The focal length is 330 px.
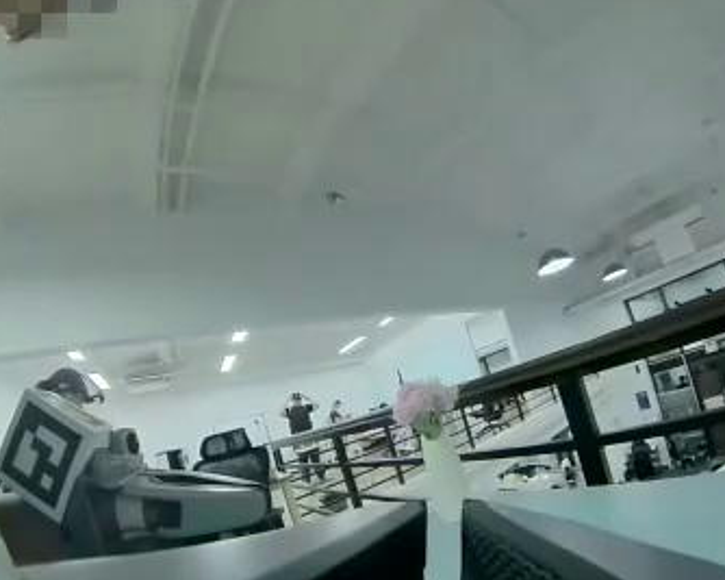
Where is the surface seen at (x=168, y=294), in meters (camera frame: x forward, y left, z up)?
(3.151, 1.909, 0.002)

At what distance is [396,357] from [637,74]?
5.421 meters

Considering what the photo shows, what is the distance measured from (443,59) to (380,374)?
4734 millimetres

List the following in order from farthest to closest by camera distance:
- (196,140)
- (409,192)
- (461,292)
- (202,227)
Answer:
(461,292), (409,192), (202,227), (196,140)

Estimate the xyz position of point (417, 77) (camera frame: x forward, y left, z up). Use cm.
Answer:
(277.1, -41.8, 194.3)

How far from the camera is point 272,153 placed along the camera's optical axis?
3.310 meters

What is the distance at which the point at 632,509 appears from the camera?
1.010 ft

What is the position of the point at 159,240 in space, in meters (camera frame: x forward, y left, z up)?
(3.266, 2.070, 0.544)

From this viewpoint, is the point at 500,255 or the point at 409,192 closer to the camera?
the point at 409,192

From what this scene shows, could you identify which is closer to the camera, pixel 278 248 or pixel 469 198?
pixel 278 248

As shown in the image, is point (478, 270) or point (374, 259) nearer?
point (374, 259)

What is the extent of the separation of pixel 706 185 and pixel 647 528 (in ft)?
22.692

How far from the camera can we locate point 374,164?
3.733 metres

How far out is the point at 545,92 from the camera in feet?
9.614

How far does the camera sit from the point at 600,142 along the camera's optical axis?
354.9 cm

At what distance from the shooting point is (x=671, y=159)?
3.610m

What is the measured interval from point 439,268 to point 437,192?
110.1 cm

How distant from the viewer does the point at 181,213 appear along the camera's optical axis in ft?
11.352

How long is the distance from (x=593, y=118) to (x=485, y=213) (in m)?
2.057

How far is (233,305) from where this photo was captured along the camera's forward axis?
341.9 centimetres

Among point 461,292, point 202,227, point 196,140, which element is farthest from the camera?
point 461,292

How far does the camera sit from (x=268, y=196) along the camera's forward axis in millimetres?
3847

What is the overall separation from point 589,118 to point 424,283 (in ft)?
9.972
